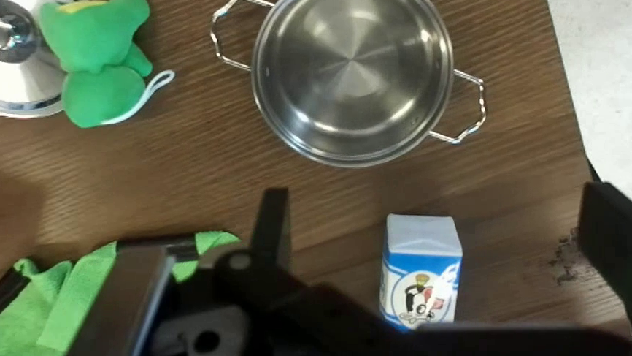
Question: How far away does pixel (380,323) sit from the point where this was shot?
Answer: around 8.9 centimetres

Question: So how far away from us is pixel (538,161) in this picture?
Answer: around 31.5 centimetres

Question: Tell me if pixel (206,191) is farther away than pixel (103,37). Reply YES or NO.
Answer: YES

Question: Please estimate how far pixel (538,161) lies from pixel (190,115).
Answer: around 20.9 centimetres

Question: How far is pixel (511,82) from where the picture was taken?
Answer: around 29.5 centimetres

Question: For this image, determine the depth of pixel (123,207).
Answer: around 34.4 centimetres

